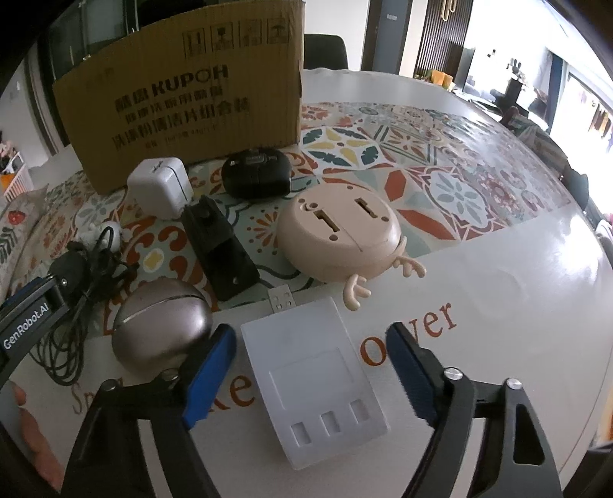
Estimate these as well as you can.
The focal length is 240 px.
1. which is nearer, the spot at pixel <431, 158> or the spot at pixel <308, 336>
The spot at pixel <308, 336> sits closer.
2. The spot at pixel <202, 161> is less than 30 cm from camera, true? (yes/no)
yes
3. Going by depth from the camera, is the spot at pixel <495, 229> the nearer one relative to the spot at pixel <312, 221>? (yes/no)
no
4. Straight-line distance, the spot at pixel <108, 268> to the spot at pixel <431, 158>, in cm?
Looks like 33.1 cm.
5. Work out how far the spot at pixel <235, 386> is from the camera's viewpoint. Answer in cm.
Roughly 10.5 cm from the viewpoint.
6. Guess how far the spot at pixel <108, 268> is from the lens. Answer in cm.
I'd say 12.3 cm.
